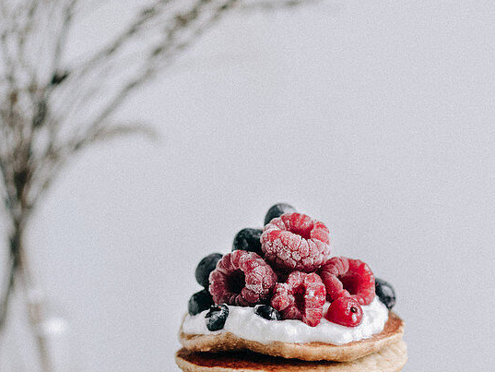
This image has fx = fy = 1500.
> does the frozen raspberry at (295, 242) sit further than 0.95 m away from the lens
No.
> Estimate the camera's range to the whipped cream topping at (290, 327). Give it in metres.
Around 0.505 m.
> how far away is the point at (21, 221) from the camera in this shot
Give it in metres.
Around 0.590 m.
> how far the frozen raspberry at (295, 242) from the whipped cream topping at (290, 327)
Give it in metres.
Around 0.029 m.
